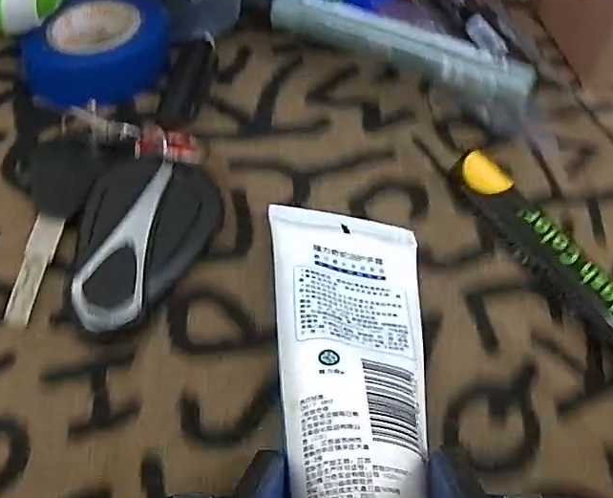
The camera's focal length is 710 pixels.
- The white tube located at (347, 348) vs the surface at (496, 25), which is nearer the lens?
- the white tube located at (347, 348)
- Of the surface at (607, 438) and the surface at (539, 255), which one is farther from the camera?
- the surface at (539, 255)
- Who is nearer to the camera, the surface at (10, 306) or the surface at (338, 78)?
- the surface at (10, 306)
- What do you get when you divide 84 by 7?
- Dividing 84 by 7 gives 12.
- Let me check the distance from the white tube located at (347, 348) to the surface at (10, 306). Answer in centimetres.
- approximately 10.0 centimetres
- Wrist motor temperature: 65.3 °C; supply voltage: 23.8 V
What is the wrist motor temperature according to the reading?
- 65.3 °C
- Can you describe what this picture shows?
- A white squeeze tube lies on a brown, letter-patterned surface, with keys, a roll of blue tape and a dark tool with a yellow end around it.
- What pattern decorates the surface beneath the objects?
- It is covered with black letters on a brown background.
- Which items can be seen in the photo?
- White tube, keys, blue tape roll, pale green cylinder, dark tool with yellow end
